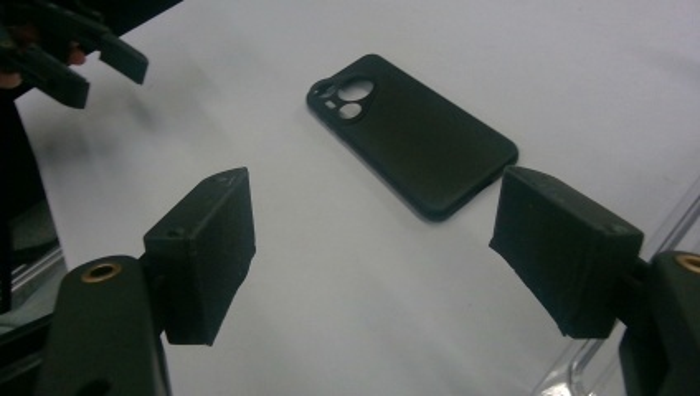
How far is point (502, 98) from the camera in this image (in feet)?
0.87

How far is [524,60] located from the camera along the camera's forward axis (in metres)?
0.28

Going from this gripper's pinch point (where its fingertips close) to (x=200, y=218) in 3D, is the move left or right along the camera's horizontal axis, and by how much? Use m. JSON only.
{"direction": "left", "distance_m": 0.040}

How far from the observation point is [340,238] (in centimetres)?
22.9

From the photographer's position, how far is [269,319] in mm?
210

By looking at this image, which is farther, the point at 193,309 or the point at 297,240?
the point at 297,240

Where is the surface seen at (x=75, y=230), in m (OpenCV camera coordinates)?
(-0.223, 0.026, 0.289)

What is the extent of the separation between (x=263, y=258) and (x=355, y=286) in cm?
6.6

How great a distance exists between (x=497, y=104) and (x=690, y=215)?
0.13m

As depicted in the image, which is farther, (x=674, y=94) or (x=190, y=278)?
(x=674, y=94)

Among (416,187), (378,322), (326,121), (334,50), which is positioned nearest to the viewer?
(378,322)

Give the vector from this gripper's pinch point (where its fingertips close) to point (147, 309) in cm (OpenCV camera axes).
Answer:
(-4.3, 1.2, -5.3)

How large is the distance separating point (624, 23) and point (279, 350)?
0.35 m

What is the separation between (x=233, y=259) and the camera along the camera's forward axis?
0.291 feet

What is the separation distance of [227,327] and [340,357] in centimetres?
7.3

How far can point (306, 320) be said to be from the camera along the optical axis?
0.670 ft

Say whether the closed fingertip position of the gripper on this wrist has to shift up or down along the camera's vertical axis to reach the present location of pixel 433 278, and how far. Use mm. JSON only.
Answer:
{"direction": "down", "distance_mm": 38}

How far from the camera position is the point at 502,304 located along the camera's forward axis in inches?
7.28

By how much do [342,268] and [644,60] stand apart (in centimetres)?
26.0

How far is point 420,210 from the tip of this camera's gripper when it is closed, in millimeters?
116

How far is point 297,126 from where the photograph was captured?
0.30m

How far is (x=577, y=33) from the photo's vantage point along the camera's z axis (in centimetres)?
28.5

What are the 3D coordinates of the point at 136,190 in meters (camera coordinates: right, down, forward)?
(-0.178, -0.006, 0.299)

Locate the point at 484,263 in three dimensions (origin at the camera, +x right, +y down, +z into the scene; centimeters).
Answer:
(7.5, 3.6, 19.9)

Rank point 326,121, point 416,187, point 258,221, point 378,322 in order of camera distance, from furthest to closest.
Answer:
1. point 326,121
2. point 258,221
3. point 416,187
4. point 378,322

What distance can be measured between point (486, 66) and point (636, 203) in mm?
149

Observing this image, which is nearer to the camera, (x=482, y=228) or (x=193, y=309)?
(x=193, y=309)
